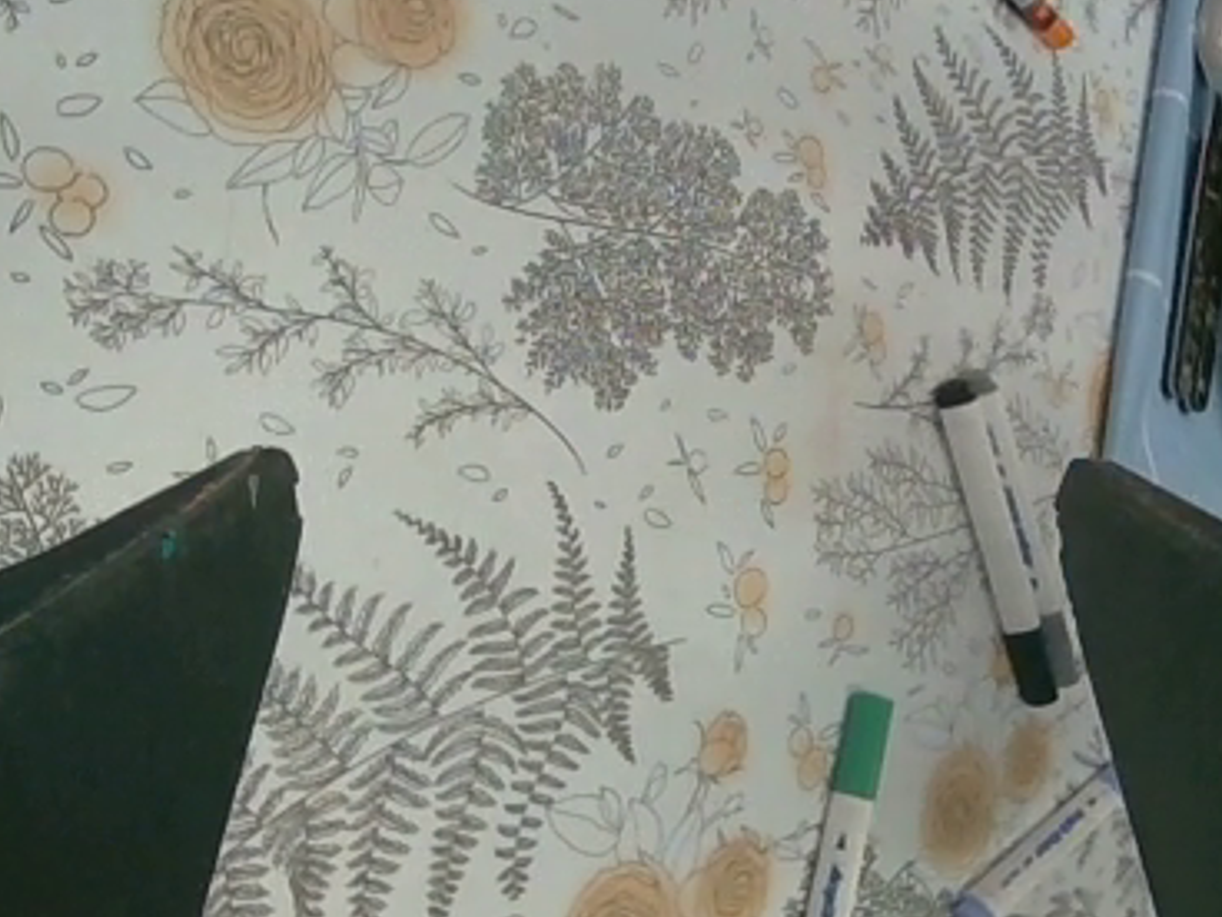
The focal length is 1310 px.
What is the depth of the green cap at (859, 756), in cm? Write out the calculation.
Physical size: about 3.0 cm
Edges: (852, 796), (872, 695)
Apparent size = sqrt((872 - 852)^2 + (796 - 695)^2) = 103 px
Depth = focal length * physical size / apparent size = 1310 * 3.0 / 103 = 38.2 cm
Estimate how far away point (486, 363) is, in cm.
31.5
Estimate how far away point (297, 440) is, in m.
0.28
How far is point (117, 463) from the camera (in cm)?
25.5
